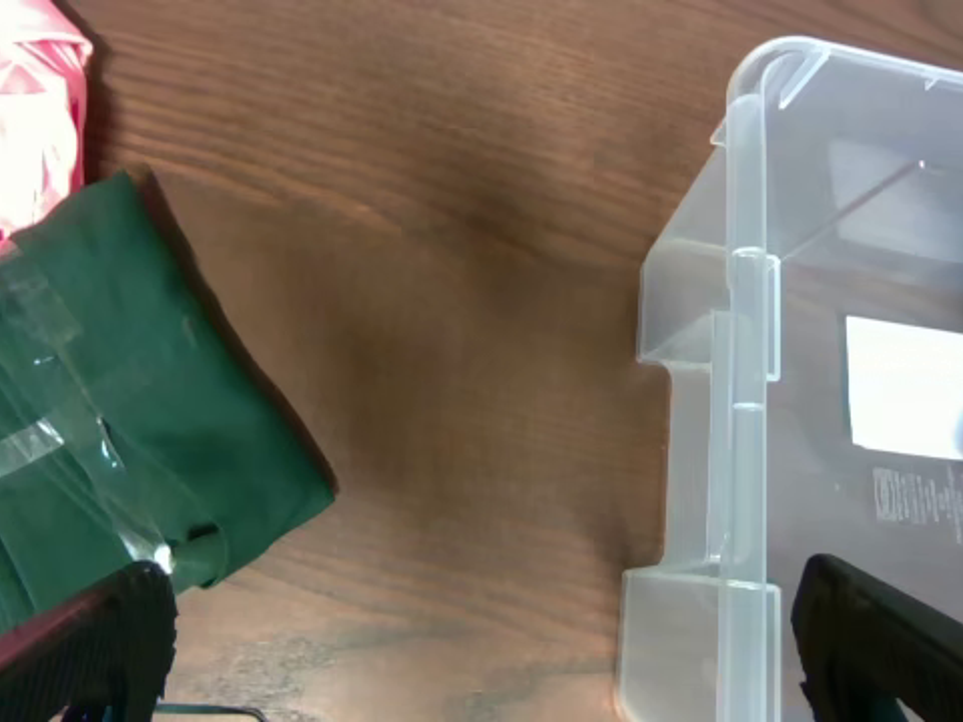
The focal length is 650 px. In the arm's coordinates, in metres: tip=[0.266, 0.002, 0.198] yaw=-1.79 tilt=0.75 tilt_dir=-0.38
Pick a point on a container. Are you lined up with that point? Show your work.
Container: at (895, 203)
Going straight down, the gripper lands at: (397, 563)
Error right in the image: about 0.221 m
Error up in the image: about 0.161 m
Image right, in the arm's axes = (cos(yaw), sin(yaw)) = (cos(-1.79), sin(-1.79)) = (-0.217, -0.976)
Image up, in the arm's axes = (-sin(yaw), cos(yaw)) = (0.976, -0.217)
Move = error right * image right + error up * image up = 0.221 * (-0.217, -0.976) + 0.161 * (0.976, -0.217) = (0.109, -0.251) m
Goal = tip + move = (0.266, 0.002) + (0.109, -0.251) = (0.375, -0.249) m
Length of the move = sqrt(0.109^2 + (-0.251)^2) = 0.274 m
Lined up (within 0.02 m)? 0.274 >= 0.02, so no
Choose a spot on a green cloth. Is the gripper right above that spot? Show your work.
Green cloth: at (61, 337)
Going straight down, the gripper lands at: (397, 563)
Error right in the image: about -0.135 m
Error up in the image: about 0.084 m
Image right, in the arm's axes = (cos(yaw), sin(yaw)) = (cos(-1.79), sin(-1.79)) = (-0.217, -0.976)
Image up, in the arm's axes = (-sin(yaw), cos(yaw)) = (0.976, -0.217)
Move = error right * image right + error up * image up = -0.135 * (-0.217, -0.976) + 0.084 * (0.976, -0.217) = (0.111, 0.114) m
Goal = tip + move = (0.266, 0.002) + (0.111, 0.114) = (0.377, 0.116) m
Length of the move = sqrt(0.111^2 + 0.114^2) = 0.159 m
Lined up (within 0.02 m)? 0.159 >= 0.02, so no
